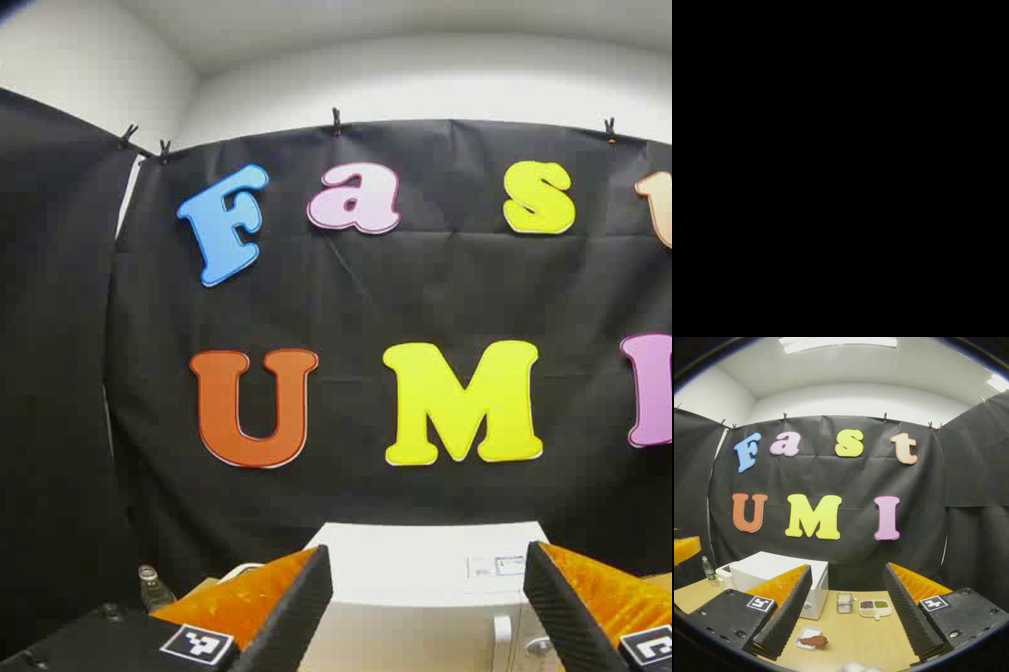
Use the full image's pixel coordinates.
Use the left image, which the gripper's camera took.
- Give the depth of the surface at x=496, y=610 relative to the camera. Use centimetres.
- 33.5cm
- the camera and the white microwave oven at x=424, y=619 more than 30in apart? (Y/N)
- N
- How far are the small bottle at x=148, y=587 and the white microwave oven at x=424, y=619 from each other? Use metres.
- 0.420m
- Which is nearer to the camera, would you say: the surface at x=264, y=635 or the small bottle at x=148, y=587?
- the surface at x=264, y=635
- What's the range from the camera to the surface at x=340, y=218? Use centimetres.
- 91.2cm
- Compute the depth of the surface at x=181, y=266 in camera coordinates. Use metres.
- 0.972m
